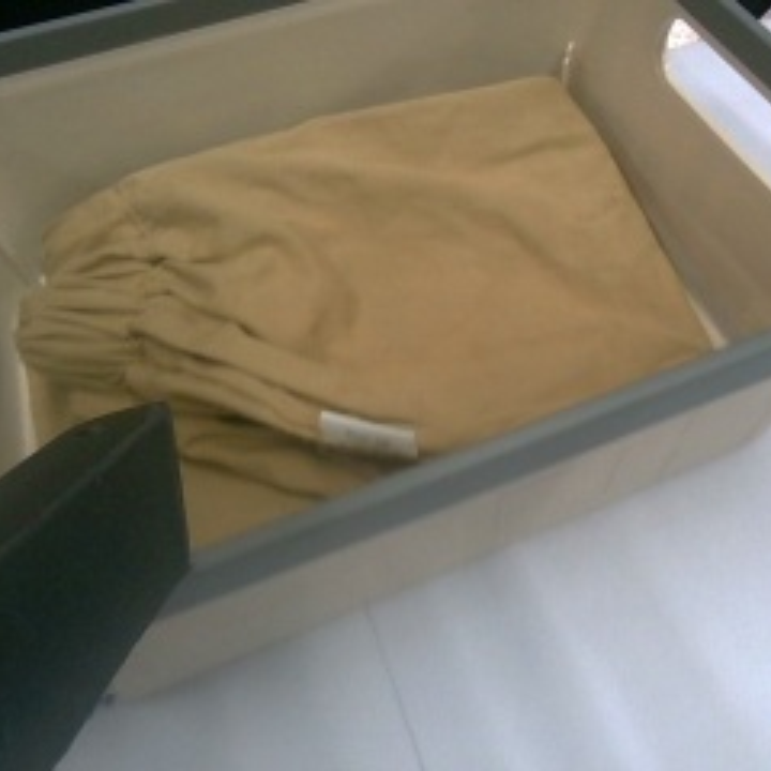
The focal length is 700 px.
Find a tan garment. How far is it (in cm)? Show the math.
Pixel: (387, 265)
Opposite edges: (39, 407), (626, 188)
Apparent size = √((626 − 39)² + (407 − 188)²) = 627 px
Real size ≈ 22.0 cm
Depth = focal length × real size / apparent size = 700 × 22.0 / 627 = 24.6 cm
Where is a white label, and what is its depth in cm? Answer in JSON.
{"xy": [354, 435], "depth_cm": 19.4}
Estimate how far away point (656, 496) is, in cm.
22.2
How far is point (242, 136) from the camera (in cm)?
26.0
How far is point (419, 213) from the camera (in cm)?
24.5
